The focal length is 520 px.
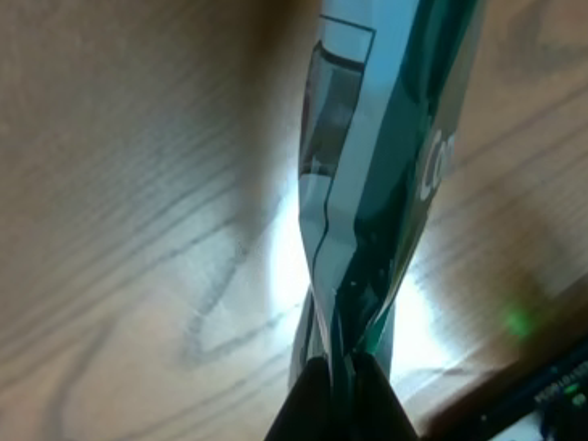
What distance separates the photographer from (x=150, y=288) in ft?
0.906

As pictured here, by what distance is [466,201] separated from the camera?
0.278 meters

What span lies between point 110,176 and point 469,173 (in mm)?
180

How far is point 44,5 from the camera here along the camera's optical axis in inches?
8.55

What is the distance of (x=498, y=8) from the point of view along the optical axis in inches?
9.37

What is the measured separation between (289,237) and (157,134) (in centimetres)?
8.3

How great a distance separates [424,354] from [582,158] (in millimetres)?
147

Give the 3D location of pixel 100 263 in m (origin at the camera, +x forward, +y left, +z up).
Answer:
(0.267, 0.095, -0.021)

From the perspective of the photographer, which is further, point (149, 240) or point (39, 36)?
point (149, 240)

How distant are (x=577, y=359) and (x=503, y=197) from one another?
0.416 feet

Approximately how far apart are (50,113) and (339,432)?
0.211m

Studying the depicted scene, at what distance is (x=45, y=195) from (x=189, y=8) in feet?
0.355

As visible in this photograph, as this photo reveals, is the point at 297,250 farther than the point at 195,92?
Yes

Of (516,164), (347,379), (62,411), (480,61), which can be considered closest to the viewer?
(347,379)

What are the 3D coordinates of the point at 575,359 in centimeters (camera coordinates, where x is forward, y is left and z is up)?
(32.0, -18.0, -8.9)

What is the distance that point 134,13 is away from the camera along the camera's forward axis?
22.2 centimetres

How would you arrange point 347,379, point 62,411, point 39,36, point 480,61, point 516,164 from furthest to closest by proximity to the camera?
point 62,411, point 516,164, point 480,61, point 39,36, point 347,379

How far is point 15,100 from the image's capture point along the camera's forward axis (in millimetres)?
231

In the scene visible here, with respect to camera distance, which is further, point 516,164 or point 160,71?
point 516,164

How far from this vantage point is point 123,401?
0.303 m

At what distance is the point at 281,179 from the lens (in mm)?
260

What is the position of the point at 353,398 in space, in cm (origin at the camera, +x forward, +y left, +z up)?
(7.7, -0.9, -2.6)

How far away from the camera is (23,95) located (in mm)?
231
